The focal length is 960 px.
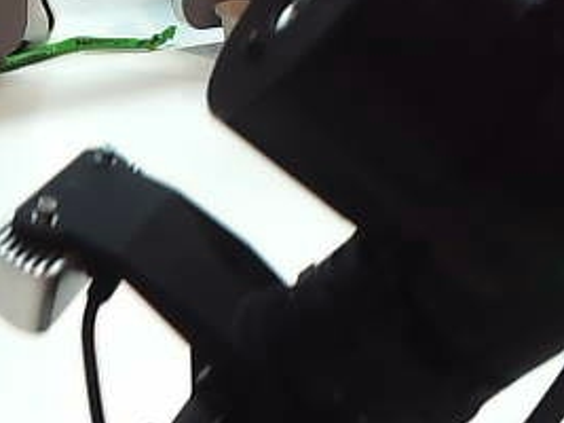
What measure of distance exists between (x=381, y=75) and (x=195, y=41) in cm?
93.0

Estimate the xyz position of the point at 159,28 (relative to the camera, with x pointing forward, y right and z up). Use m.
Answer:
(1.128, -0.143, 0.212)

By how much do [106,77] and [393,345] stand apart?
0.742 m

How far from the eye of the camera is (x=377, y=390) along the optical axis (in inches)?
9.72

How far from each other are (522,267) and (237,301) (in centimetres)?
8.5

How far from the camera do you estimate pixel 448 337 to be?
23.7 cm

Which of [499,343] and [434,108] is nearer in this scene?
[434,108]

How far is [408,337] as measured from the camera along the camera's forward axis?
242 mm

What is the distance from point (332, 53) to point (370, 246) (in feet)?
0.213

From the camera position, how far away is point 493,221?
0.211 metres

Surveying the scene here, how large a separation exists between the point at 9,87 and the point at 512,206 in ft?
2.399

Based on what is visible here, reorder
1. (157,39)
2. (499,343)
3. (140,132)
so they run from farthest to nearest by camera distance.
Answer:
1. (157,39)
2. (140,132)
3. (499,343)

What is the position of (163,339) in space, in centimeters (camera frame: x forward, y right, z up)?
(51.3, -6.4, -6.9)

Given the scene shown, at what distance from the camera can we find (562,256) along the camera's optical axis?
0.214m

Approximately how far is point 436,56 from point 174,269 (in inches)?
4.09

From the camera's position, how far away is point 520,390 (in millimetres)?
518

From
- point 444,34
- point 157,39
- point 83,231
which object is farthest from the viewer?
point 157,39

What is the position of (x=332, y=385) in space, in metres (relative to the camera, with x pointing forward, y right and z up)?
(0.250, 0.013, -0.046)

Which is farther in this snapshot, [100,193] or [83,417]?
[83,417]

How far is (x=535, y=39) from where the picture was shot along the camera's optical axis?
0.199m

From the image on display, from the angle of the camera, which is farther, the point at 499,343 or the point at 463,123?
the point at 499,343

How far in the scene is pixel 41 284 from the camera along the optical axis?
10.05 inches

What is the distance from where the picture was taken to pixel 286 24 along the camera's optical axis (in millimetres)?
207
